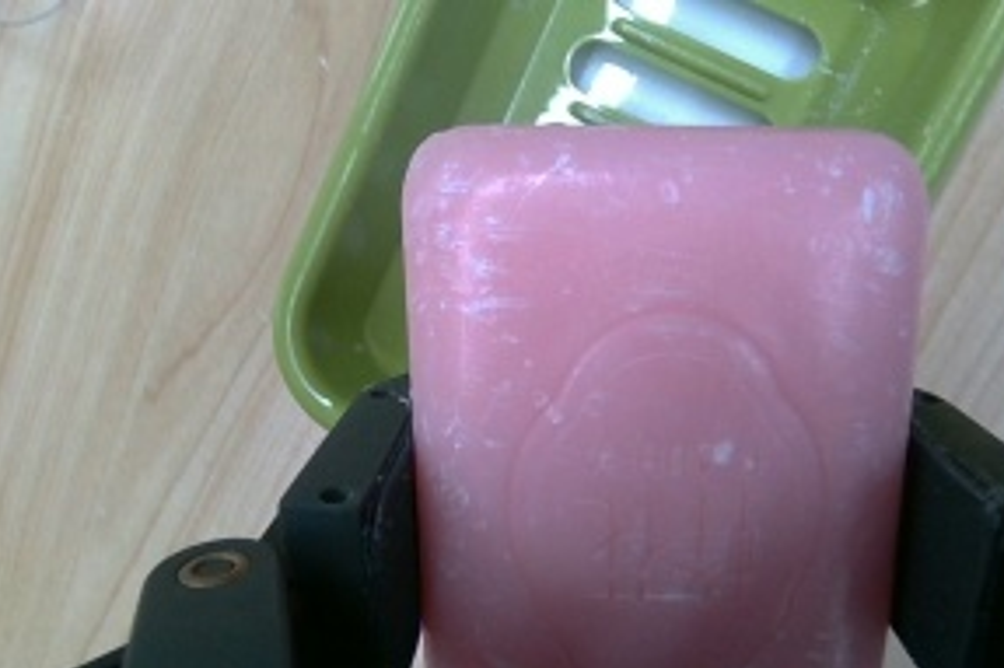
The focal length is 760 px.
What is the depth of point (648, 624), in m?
0.070
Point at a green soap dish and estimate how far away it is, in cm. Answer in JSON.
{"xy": [879, 64], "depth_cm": 13.5}
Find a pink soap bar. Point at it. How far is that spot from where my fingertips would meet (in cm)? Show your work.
Where the fingertips would meet: pixel (634, 433), depth ≈ 11.2 cm
Pink soap bar: pixel (662, 271), depth ≈ 6.3 cm
Forward = object depth - fingertip depth = 6.3 - 11.2 = -4.9 cm
Right of the fingertips ≈ -0.2 cm
Down from the fingertips ≈ -1.4 cm
Distance = √(forward² + right² + down²) = √((-4.9)² + (-0.2)² + (-1.4)²) = 5.1 cm
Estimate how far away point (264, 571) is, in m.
0.062
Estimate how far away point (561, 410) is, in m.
0.066
